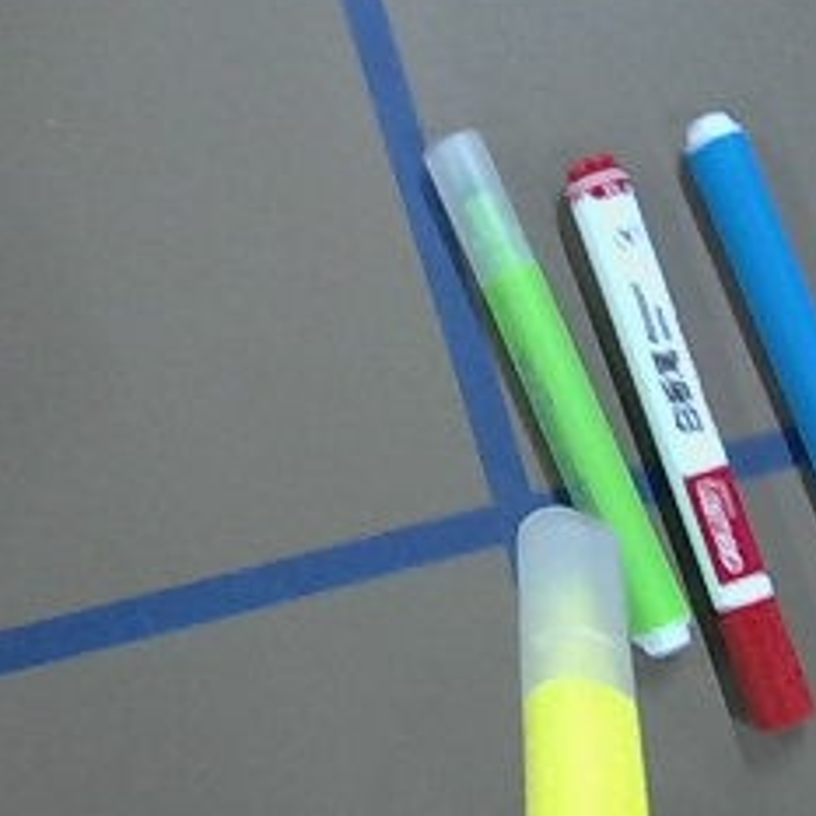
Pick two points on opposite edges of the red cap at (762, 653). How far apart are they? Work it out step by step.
Actual size ≈ 3.0 cm
Opposite edges: (747, 606), (787, 726)
Size in the image = √((787 − 747)² + (726 − 606)²) = 126 px
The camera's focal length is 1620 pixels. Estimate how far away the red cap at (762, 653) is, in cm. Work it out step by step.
Distance = focal length × actual size / size in the image = 1620 × 3.0 / 126 = 38.6 cm
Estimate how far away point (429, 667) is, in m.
0.39
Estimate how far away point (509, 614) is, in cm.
39.5
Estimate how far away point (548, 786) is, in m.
0.20
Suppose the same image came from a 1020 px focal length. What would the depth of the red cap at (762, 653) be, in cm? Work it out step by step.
Distance = focal length × actual size / size in the image = 1020 × 3.0 / 126 = 24.3 cm
